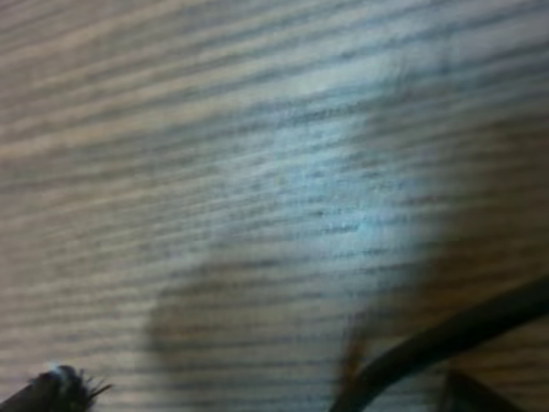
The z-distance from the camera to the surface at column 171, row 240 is 0.11 metres.
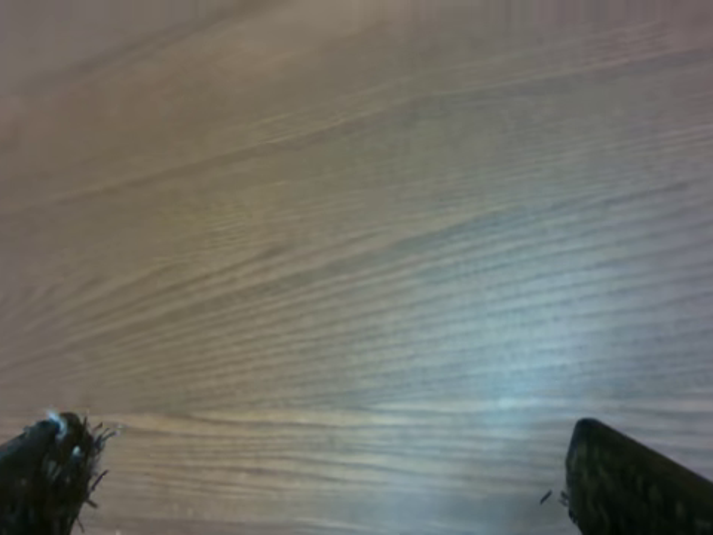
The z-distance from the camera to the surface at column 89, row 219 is 0.44 metres.
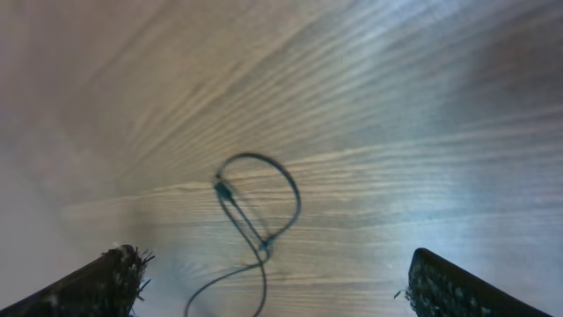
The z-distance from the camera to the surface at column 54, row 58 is 0.49 metres.
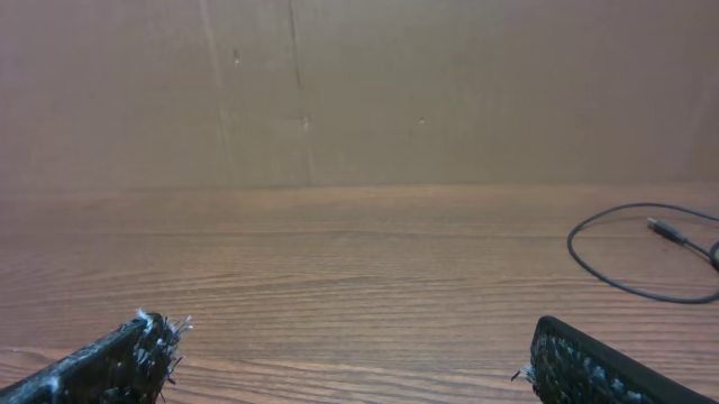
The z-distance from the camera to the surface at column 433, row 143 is 0.60 metres.
